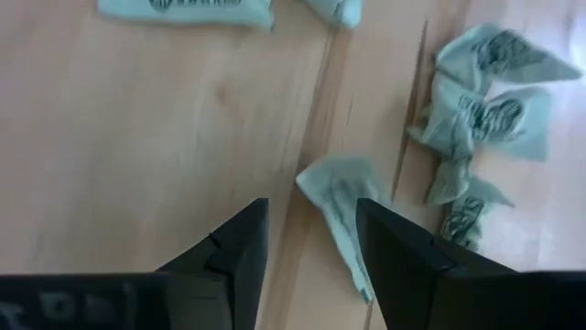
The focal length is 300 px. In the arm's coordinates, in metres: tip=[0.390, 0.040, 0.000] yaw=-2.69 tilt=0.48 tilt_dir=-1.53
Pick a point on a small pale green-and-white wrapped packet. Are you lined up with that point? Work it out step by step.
Small pale green-and-white wrapped packet: pixel (341, 203)
Going straight down, the gripper lands at: (317, 213)
Gap right in the image ≈ 0.009 m
Gap up in the image ≈ 0.003 m
Image right, in the arm's axes = (cos(yaw), sin(yaw)) = (cos(-2.69), sin(-2.69)) = (-0.900, -0.436)
Image up, in the arm's axes = (-sin(yaw), cos(yaw)) = (0.436, -0.900)
Move = gap right * image right + gap up * image up = 0.009 * (-0.900, -0.436) + 0.003 * (0.436, -0.900) = (-0.007, -0.007) m
Goal = tip + move = (0.390, 0.040) + (-0.007, -0.007) = (0.383, 0.033) m
Distance to move = sqrt((-0.007)^2 + (-0.007)^2) = 0.010 m
Lined up (within 0.02 m)? 0.010 < 0.02, so yes
